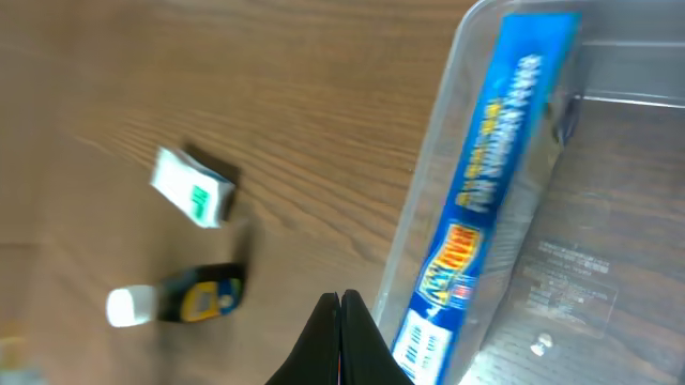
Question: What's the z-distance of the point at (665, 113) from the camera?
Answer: ~7.2 inches

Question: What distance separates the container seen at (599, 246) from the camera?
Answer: ~7.6 inches

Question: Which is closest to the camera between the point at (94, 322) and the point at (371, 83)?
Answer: the point at (371, 83)

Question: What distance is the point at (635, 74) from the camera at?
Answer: ~7.5 inches

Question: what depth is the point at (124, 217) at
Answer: ~20.3 inches

